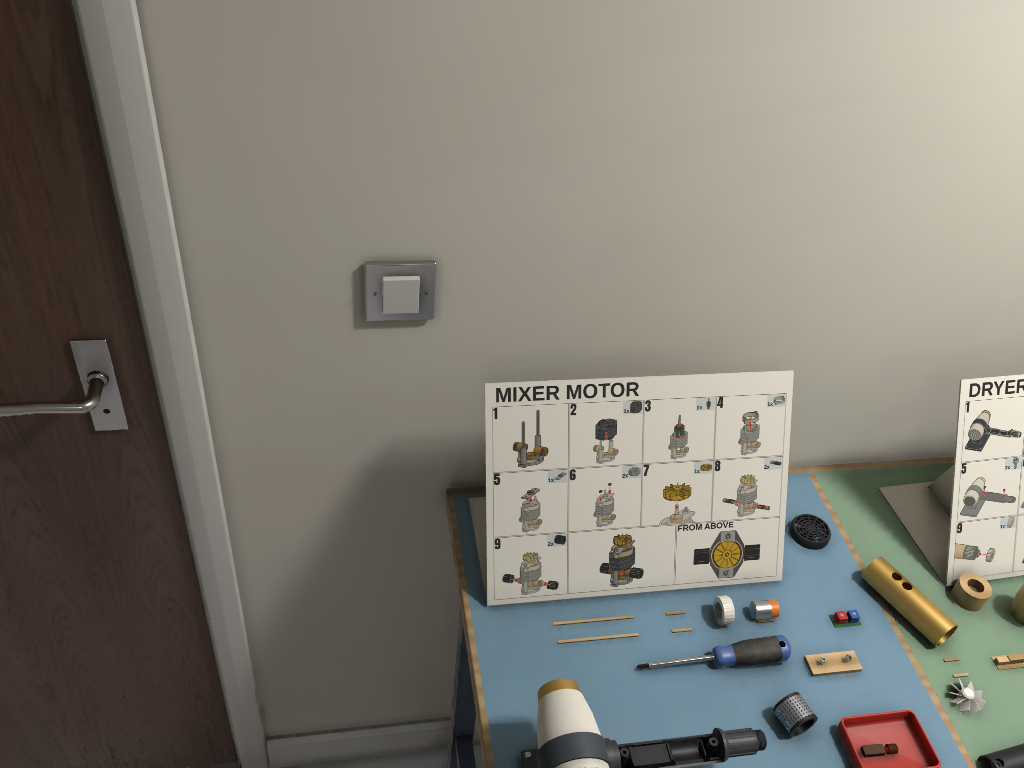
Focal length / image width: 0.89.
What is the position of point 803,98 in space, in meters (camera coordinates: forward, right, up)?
(1.043, 0.332, 0.325)

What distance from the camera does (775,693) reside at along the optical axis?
116.0cm

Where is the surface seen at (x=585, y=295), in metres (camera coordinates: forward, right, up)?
(1.179, 0.095, 0.114)

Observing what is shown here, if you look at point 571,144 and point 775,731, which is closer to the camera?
point 571,144

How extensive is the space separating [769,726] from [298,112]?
0.902 meters

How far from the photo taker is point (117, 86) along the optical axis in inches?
35.27

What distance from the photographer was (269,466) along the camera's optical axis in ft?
4.228

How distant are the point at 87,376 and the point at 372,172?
0.445 m

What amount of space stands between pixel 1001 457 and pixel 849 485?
23.2cm

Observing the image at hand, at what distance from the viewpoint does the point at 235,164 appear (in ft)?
3.228

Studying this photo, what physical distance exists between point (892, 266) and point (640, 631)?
59.4 cm

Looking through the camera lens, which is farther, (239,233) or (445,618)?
(445,618)

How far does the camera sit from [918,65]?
3.410 ft

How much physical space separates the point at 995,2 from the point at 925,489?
75.2 cm

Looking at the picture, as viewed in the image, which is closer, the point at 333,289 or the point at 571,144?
the point at 571,144

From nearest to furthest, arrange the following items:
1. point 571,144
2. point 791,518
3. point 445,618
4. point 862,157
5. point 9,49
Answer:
point 9,49, point 571,144, point 862,157, point 791,518, point 445,618

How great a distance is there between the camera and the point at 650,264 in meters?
1.164

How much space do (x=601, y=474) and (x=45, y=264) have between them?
713 millimetres

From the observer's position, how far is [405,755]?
1862mm

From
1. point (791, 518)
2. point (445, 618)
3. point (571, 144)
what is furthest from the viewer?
point (445, 618)

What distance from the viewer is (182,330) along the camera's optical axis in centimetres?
109.7

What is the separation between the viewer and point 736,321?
1252 mm

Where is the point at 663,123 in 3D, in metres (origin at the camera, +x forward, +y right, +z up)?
(1.035, 0.171, 0.294)
